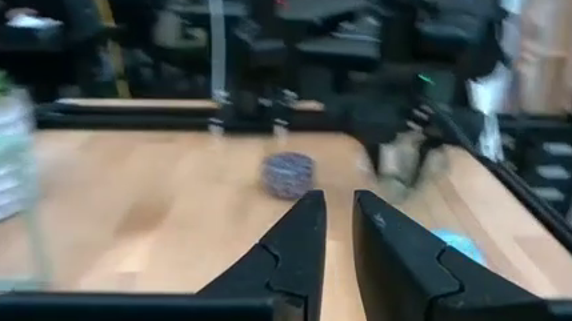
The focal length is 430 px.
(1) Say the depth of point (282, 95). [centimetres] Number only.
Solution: 76.1
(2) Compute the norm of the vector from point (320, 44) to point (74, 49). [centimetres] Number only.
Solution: 145.8
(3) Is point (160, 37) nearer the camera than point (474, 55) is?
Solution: No.
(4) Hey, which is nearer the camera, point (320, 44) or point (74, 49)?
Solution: point (320, 44)
